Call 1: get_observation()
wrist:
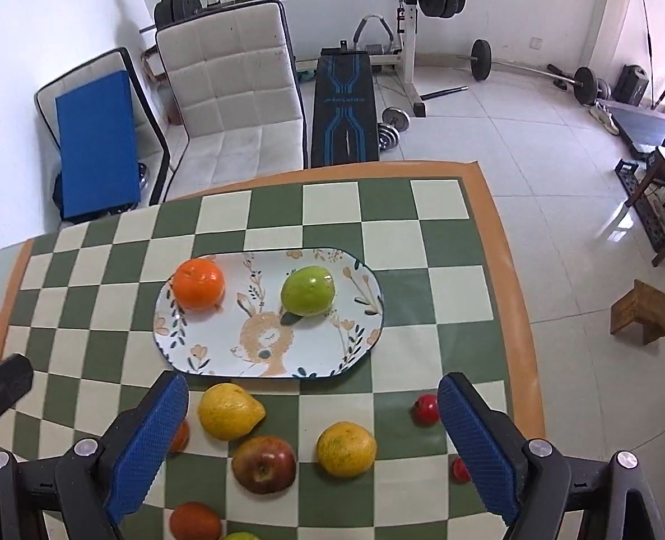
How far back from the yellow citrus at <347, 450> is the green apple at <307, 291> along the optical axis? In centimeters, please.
7.8

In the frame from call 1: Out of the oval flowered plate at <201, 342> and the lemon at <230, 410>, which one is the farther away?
oval flowered plate

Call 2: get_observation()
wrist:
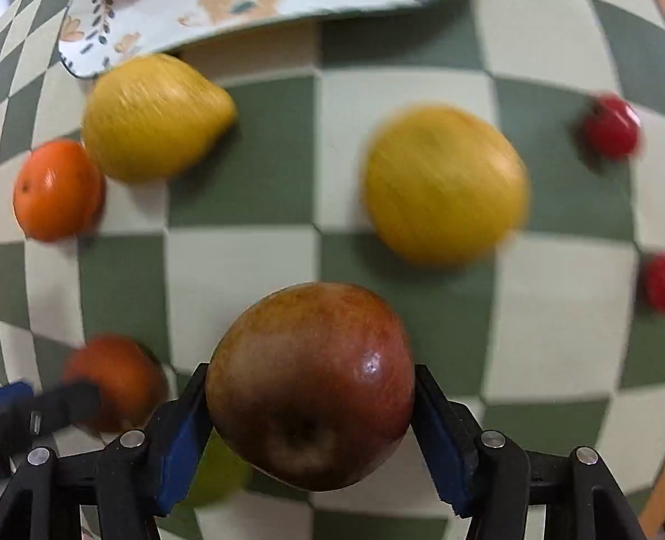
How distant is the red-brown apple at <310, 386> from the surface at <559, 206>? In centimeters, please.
12.3

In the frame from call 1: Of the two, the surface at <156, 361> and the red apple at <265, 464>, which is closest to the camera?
red apple at <265, 464>

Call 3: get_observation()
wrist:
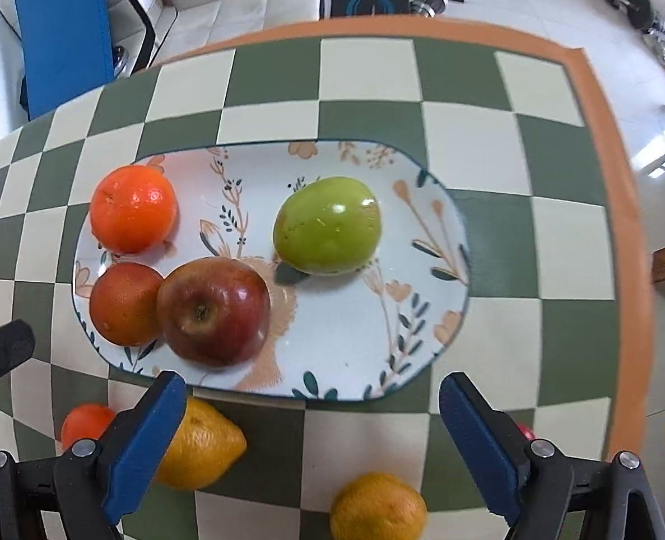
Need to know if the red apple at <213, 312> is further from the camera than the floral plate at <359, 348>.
nope

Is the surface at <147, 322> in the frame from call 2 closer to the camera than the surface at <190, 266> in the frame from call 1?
yep

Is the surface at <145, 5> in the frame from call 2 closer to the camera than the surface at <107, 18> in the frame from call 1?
yep

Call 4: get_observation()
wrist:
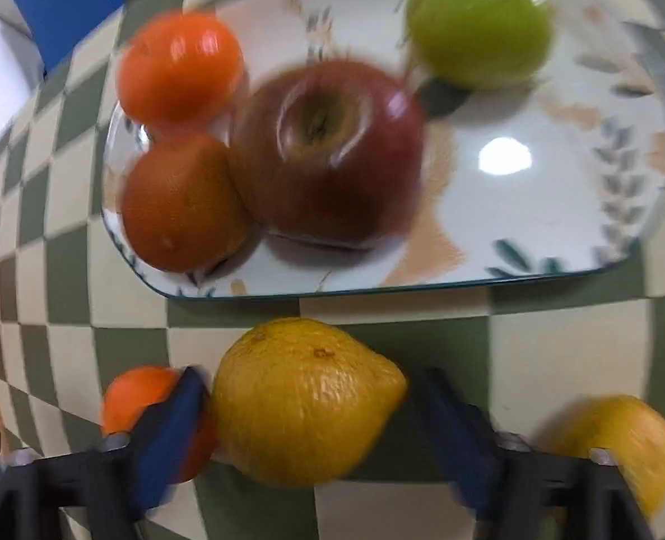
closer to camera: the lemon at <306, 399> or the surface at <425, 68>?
lemon at <306, 399>

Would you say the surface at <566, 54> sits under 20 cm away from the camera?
yep

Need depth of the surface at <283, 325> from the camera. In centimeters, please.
11.1

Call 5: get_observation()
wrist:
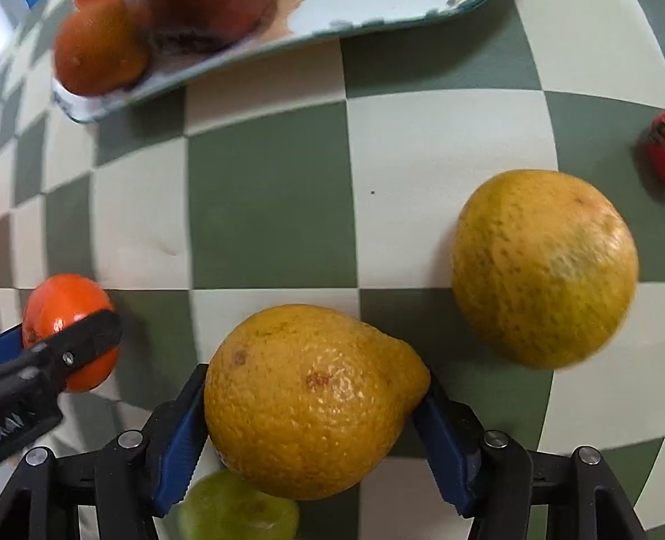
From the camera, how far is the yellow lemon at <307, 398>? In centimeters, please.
7.3

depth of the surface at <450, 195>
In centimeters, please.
10.3

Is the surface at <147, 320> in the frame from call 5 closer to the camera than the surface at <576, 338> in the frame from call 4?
nope

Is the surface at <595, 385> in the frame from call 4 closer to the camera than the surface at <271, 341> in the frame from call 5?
nope

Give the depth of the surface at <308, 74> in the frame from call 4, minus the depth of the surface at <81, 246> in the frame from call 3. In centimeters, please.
-13.6

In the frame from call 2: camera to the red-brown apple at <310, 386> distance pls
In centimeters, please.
8.0

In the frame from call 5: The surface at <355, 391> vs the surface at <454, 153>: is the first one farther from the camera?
nope

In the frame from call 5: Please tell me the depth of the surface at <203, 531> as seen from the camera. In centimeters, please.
9.3

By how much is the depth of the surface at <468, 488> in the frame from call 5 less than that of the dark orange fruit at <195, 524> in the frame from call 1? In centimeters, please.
19.6

